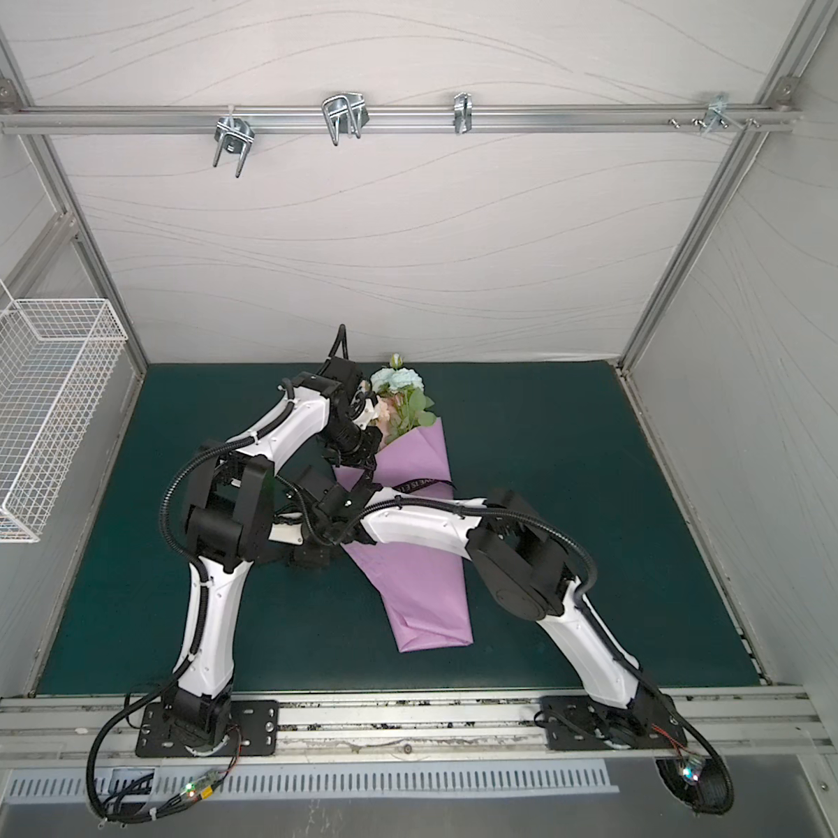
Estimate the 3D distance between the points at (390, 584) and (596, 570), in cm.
43.3
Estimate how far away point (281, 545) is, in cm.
83.5
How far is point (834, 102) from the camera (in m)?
0.74
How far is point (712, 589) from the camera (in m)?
0.90
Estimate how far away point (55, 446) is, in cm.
64.4
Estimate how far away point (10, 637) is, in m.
0.80
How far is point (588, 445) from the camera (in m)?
1.12
